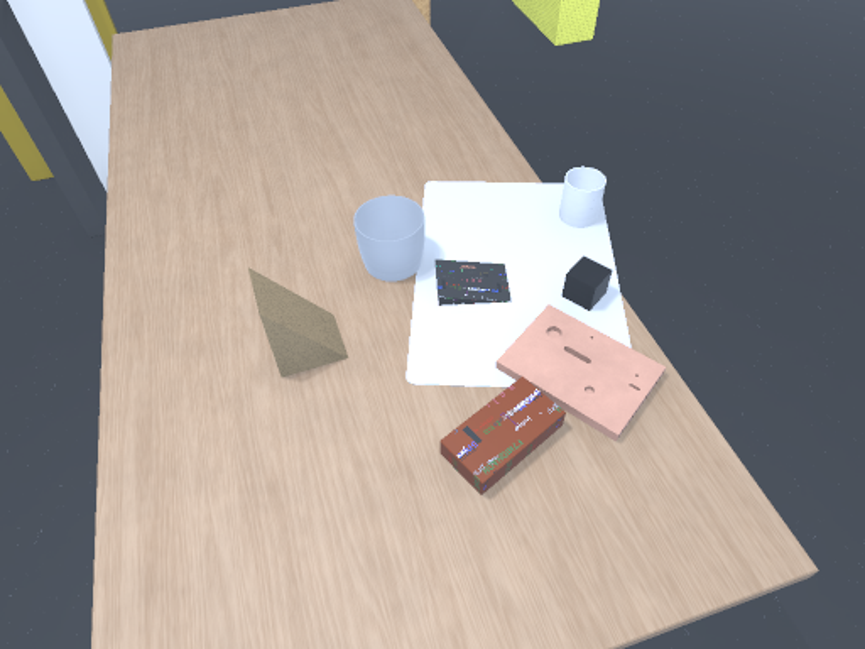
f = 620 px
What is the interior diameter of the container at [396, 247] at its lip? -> 12 cm
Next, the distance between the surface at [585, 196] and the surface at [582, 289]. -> 20 cm
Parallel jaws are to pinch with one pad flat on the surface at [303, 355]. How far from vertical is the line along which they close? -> 90 degrees
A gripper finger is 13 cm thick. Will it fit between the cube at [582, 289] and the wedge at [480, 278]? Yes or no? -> no
